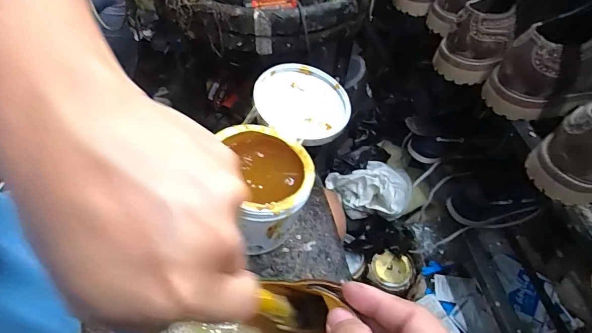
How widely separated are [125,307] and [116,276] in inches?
0.50

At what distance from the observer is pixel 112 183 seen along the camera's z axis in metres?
0.141

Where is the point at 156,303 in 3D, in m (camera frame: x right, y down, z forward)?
(-0.052, 0.051, 0.141)

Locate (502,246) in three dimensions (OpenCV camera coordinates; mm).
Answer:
(408, 159, 745)

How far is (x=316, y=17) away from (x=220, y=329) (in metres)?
0.464

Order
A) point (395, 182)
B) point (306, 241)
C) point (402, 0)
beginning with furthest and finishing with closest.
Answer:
1. point (395, 182)
2. point (402, 0)
3. point (306, 241)

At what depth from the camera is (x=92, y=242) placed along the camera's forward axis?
13.7cm

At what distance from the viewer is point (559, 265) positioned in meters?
0.695

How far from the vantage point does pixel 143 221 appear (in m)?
0.142

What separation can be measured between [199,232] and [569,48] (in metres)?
0.499

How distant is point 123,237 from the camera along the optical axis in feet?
0.457

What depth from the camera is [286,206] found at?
327 millimetres

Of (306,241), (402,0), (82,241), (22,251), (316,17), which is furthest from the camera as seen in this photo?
(402,0)

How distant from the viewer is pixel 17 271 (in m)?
0.230

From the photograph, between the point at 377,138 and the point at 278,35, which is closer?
the point at 278,35

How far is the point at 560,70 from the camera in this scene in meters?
0.457

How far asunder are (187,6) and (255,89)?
0.831 ft

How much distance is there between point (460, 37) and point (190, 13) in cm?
40.0

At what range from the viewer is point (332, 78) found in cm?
44.6

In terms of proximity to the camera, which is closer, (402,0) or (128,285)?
(128,285)

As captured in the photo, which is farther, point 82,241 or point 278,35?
point 278,35

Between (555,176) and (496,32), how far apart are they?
209mm

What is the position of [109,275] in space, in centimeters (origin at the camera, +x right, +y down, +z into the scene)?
(-6.8, 4.0, 13.9)
